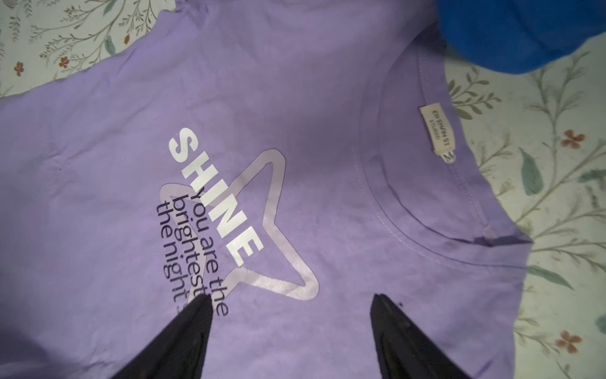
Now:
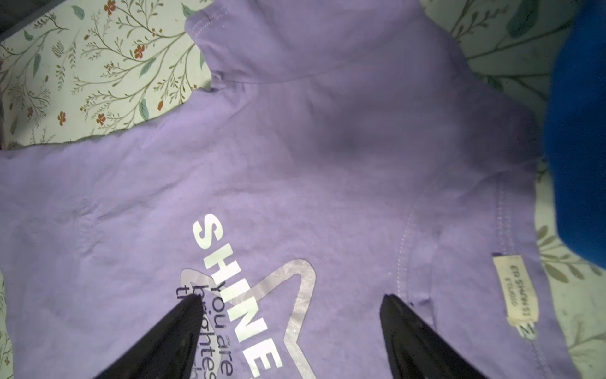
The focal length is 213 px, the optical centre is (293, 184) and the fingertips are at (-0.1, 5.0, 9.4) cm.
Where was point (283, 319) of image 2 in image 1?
[260, 206]
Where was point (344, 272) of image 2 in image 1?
[309, 151]
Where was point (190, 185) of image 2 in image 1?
[162, 105]
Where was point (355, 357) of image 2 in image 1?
[325, 220]
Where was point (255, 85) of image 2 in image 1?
[217, 5]
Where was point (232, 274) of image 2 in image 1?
[210, 178]
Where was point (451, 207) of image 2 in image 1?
[386, 76]
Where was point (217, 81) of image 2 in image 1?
[182, 4]
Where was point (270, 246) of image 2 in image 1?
[243, 144]
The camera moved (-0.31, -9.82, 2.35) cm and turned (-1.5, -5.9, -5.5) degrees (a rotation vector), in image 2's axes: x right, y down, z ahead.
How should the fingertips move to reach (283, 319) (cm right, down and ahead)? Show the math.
In image 1: (260, 206)
Lens distortion: small
Corrected for the turn = (260, 206) rotated by (1.5, 5.9, 5.5) degrees = (281, 198)
Disparity in y = 198 − 319 = -121 px
Pixels from centre = 198 − 184 = 14 px
Depth = (focal length × move down − pixels from centre × move ahead) ÷ disparity = (213 × (-9.82) − 14 × 2.35) ÷ (-121) = (-2091.66 − 32.9) ÷ (-121) = -2124.56 ÷ (-121) = 17.6 cm
Right of the camera ≈ -0.8 cm
Down from the camera ≈ 10.4 cm
From the fingertips = (right, down, depth) − fingertips = (-0.8, 10.4, 17.6) − (-0.1, 5.0, 9.4) = (-0.7, 5.4, 8.2) cm
Would closing now pinch that exact spot? no
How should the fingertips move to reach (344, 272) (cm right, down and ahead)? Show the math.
In image 1: (309, 151)
Lens distortion: small
Corrected for the turn = (309, 151) rotated by (1.5, 5.9, 5.5) degrees = (335, 148)
Disparity in y = 148 − 272 = -124 px
Pixels from centre = 148 − 184 = -36 px
Depth = (focal length × move down − pixels from centre × move ahead) ÷ disparity = (213 × (-9.82) − (-36) × 2.35) ÷ (-124) = (-2091.66 − (-84.6)) ÷ (-124) = -2007.06 ÷ (-124) = 16.2 cm
Right of the camera ≈ 3.9 cm
Down from the camera ≈ 6.2 cm
From the fingertips = (right, down, depth) − fingertips = (3.9, 6.2, 16.2) − (-0.1, 5.0, 9.4) = (4.0, 1.2, 6.8) cm
Would closing now pinch that exact spot? no
